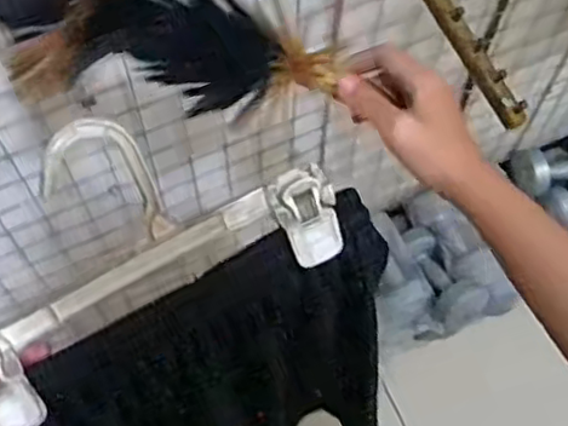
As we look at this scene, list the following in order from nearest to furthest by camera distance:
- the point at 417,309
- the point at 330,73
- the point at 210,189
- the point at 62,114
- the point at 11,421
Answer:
the point at 11,421 → the point at 330,73 → the point at 62,114 → the point at 210,189 → the point at 417,309

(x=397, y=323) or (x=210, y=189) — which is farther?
(x=397, y=323)

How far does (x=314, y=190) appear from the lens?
46.8 centimetres

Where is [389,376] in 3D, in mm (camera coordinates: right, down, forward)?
(193, 300, 1400)

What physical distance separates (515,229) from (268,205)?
0.163 m

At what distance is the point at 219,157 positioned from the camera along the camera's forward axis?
107.5 cm

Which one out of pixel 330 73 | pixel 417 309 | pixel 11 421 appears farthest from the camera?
pixel 417 309

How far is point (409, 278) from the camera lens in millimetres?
1365

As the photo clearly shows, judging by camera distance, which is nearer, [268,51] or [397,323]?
[268,51]

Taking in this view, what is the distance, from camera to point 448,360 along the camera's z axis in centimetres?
135.5

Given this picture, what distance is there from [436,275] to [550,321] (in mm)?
857

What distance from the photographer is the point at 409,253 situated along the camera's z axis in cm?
136.5

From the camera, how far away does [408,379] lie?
54.69 inches

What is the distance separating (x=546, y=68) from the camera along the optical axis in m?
1.208

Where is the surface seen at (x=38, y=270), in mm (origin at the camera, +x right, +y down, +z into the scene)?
(-345, 81, 1062)

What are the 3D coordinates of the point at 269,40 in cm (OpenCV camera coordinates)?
(-0.9, -10.6, 46.3)

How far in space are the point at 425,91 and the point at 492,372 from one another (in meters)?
0.936

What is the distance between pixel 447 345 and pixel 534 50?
0.536 m

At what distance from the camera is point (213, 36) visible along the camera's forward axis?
1.495 ft

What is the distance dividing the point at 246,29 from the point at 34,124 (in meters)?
0.406

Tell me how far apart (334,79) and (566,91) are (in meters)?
0.986

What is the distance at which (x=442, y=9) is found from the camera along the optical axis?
591mm

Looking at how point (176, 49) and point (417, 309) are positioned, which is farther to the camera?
point (417, 309)
